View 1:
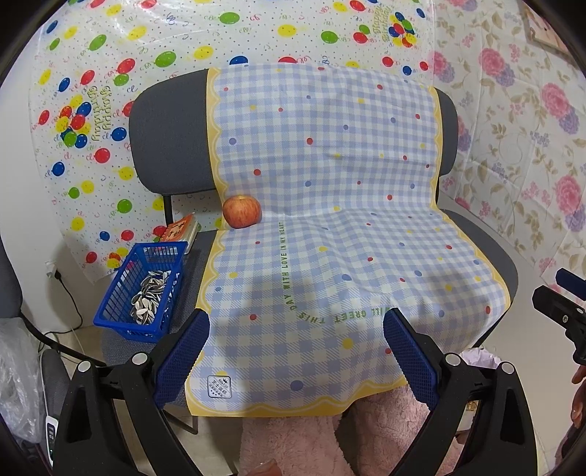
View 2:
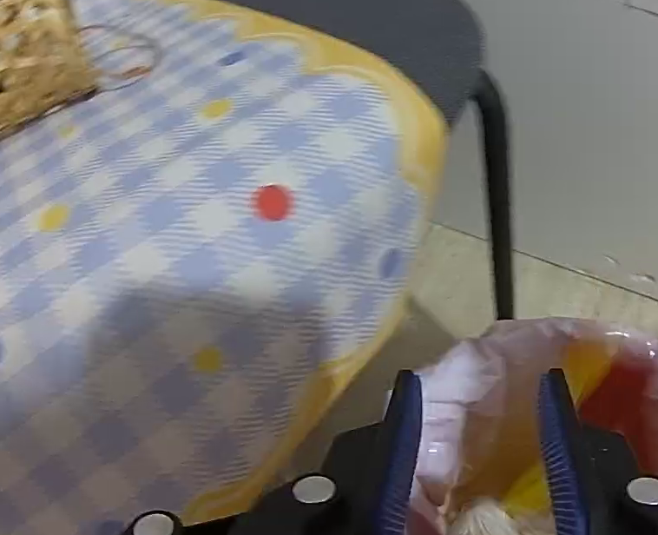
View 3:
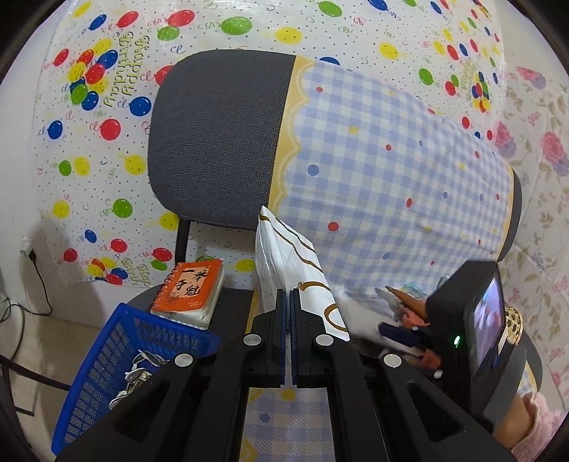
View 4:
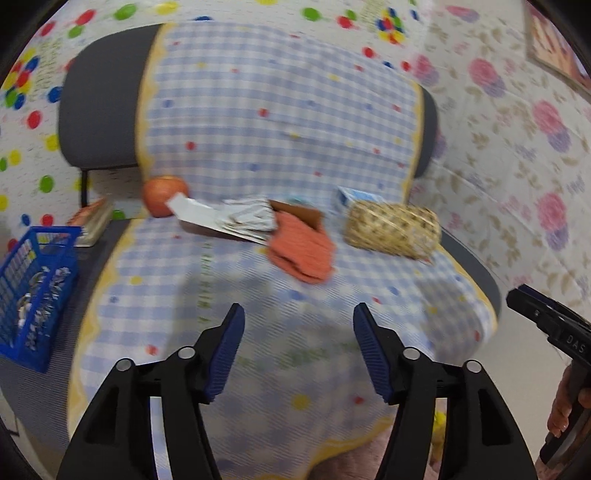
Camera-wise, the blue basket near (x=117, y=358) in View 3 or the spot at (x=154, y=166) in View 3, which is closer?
the blue basket near (x=117, y=358) in View 3

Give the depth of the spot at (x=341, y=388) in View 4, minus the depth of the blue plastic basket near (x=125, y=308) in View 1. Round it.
-8 cm

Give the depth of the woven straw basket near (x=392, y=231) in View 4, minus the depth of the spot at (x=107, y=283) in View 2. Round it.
12 cm

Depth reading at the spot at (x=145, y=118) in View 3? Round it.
around 28 cm

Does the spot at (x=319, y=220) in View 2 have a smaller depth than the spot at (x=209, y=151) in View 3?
yep

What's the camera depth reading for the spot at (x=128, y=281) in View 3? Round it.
around 46 cm

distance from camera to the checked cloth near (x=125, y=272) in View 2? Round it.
around 18 cm

